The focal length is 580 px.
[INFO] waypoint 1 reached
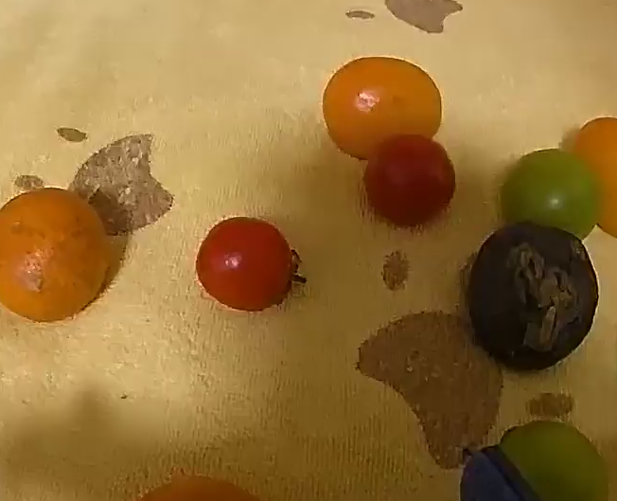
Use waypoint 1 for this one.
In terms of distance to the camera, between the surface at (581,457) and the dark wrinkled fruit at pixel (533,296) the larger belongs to the dark wrinkled fruit at pixel (533,296).
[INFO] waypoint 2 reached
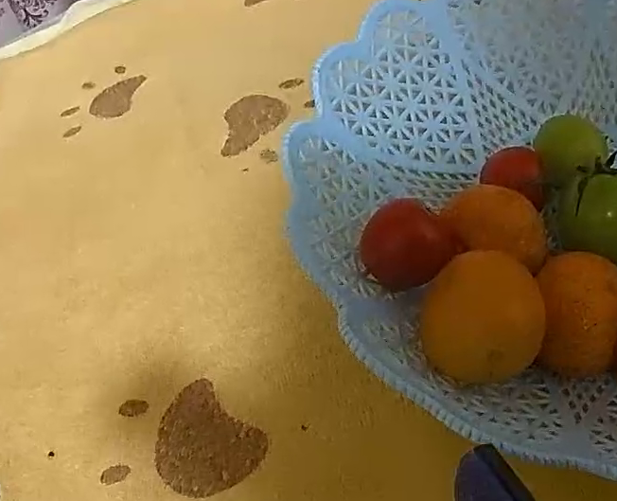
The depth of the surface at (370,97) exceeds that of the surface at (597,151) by 33 millimetres.
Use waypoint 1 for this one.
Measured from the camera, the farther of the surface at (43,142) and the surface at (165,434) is the surface at (43,142).
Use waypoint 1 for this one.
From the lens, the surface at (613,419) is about 145 millimetres away.
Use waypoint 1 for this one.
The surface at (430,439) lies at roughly 144 millimetres from the camera.
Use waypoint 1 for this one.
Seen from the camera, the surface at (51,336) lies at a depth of 156 millimetres.
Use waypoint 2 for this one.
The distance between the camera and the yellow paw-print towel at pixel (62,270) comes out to 254 millimetres.
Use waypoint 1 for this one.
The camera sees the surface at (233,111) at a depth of 213 millimetres.
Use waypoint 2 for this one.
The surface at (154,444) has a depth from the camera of 188 millimetres.
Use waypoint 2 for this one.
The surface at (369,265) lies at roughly 177 millimetres from the camera.
